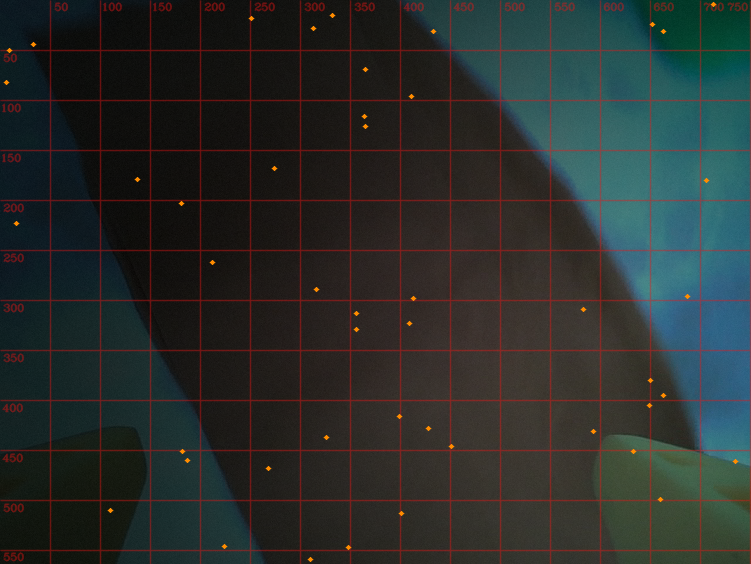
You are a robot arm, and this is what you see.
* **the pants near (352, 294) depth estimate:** 11.4 inches
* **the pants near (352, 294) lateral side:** Left
